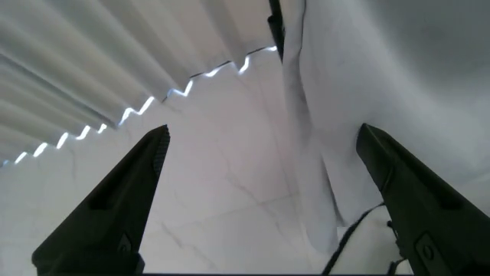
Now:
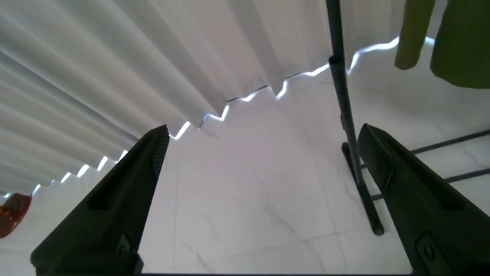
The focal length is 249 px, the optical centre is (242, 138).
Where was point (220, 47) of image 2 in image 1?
[181, 20]
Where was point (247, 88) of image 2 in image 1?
[210, 64]
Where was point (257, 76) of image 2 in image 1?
[220, 51]
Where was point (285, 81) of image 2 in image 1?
[247, 57]
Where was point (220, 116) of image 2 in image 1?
[183, 91]
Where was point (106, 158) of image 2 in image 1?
[66, 134]
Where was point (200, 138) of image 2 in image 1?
[164, 113]
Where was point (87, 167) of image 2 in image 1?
[45, 145]
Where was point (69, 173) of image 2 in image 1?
[24, 153]
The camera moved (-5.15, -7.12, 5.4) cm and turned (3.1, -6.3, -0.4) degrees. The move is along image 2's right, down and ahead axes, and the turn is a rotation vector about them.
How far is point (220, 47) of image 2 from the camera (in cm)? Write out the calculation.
In image 1: (181, 20)
Lens distortion: small
With the camera's turn undone = (181, 20) rotated by (-3.1, 6.3, 0.4) degrees = (211, 38)
Disparity in x = 211 - 220 = -9 px, too small to triangulate
Depth ≈ 121.6 cm
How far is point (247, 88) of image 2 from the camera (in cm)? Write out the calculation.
In image 1: (210, 64)
Lens distortion: small
With the camera's turn undone = (210, 64) rotated by (-3.1, 6.3, 0.4) degrees = (238, 79)
Disparity in x = 238 - 247 = -9 px, too small to triangulate
Depth ≈ 148.8 cm
